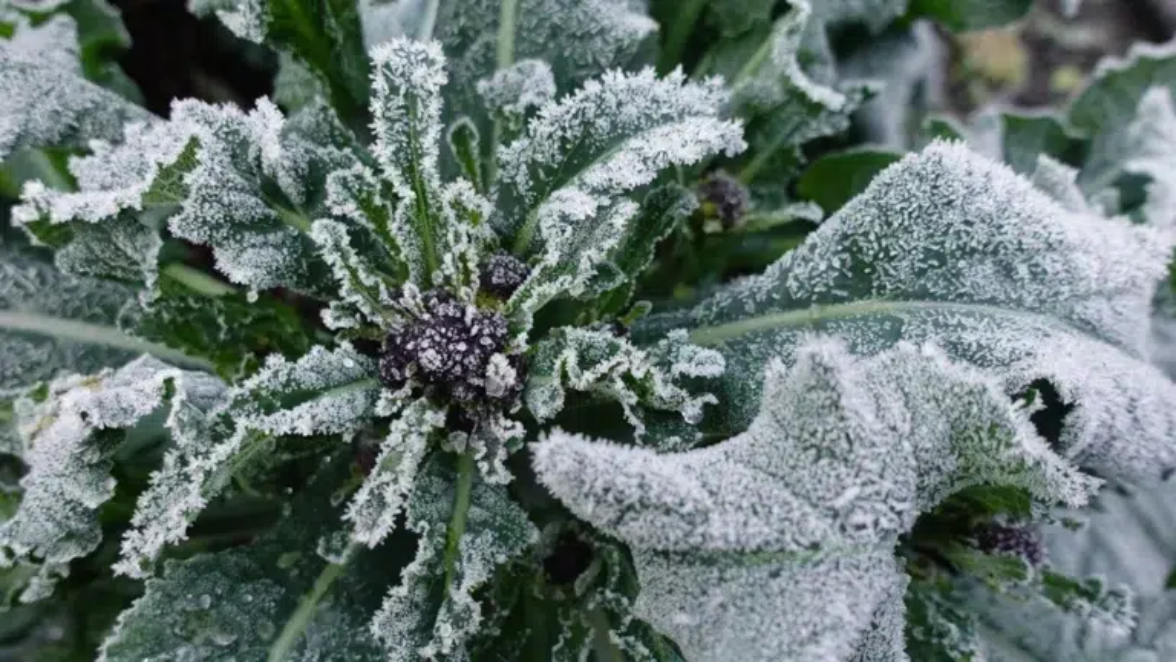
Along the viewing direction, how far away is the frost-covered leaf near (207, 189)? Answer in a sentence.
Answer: In camera coordinates, the frost-covered leaf near (207, 189) has a depth of 401 millimetres.
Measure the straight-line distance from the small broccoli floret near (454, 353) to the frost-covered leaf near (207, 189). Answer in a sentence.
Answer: The real-world distance between the small broccoli floret near (454, 353) and the frost-covered leaf near (207, 189) is approximately 71 millimetres.
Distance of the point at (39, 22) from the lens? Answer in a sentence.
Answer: From the look of it, the point at (39, 22) is 512 millimetres from the camera.
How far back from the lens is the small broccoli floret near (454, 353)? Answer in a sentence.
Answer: From the viewpoint of this photo, the small broccoli floret near (454, 353) is 397 millimetres away.
